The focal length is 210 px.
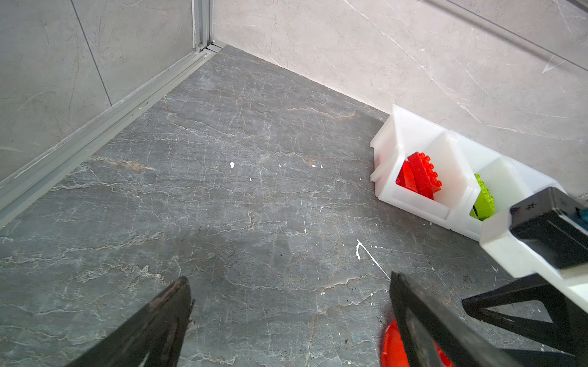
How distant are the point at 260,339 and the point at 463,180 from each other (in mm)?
335

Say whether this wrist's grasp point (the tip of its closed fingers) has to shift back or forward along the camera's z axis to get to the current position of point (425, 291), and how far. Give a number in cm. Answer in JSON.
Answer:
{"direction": "back", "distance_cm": 2.2}

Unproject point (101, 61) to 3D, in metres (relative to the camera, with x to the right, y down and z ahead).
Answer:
(-0.288, -0.156, 0.308)

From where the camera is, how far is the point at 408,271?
27.6 cm

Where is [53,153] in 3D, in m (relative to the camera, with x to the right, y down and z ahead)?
(-0.319, -0.025, 0.273)

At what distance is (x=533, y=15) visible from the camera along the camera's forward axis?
1.296 ft

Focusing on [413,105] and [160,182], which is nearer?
[160,182]

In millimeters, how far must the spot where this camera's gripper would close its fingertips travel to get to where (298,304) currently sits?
144

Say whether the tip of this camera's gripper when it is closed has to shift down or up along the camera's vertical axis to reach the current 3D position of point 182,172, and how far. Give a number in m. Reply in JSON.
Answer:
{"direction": "up", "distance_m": 0.052}

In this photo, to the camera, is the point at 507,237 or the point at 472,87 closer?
the point at 507,237

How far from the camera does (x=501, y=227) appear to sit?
0.433 feet

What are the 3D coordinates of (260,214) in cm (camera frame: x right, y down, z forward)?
(-4.3, 4.9, 26.2)

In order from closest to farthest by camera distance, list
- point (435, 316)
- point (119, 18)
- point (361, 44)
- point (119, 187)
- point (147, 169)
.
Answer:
point (435, 316) < point (119, 187) < point (147, 169) < point (119, 18) < point (361, 44)

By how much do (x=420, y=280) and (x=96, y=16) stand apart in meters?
0.551

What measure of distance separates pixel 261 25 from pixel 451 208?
0.526m

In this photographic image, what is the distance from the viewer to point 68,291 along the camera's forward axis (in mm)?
171

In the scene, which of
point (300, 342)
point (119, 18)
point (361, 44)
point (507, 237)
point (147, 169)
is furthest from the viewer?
point (361, 44)

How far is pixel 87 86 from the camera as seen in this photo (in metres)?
0.300

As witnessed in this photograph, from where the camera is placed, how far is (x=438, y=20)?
426 millimetres

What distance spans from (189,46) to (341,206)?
1.671ft

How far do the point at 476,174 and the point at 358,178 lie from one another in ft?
0.897

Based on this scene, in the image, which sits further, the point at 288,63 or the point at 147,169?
the point at 288,63

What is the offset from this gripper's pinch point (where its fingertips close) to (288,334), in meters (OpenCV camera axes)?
(-0.005, 0.093, 0.103)

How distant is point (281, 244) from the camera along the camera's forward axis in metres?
0.248

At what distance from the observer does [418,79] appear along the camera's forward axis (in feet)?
1.658

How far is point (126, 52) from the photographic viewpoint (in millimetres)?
345

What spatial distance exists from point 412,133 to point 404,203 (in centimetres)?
17.0
